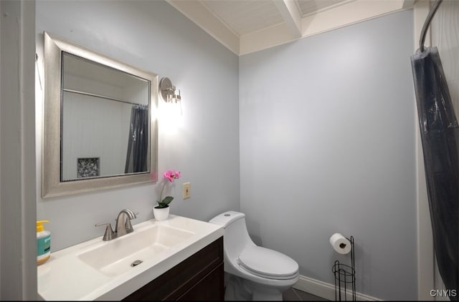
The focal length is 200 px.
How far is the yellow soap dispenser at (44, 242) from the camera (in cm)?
69.8
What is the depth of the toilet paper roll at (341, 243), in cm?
142.8
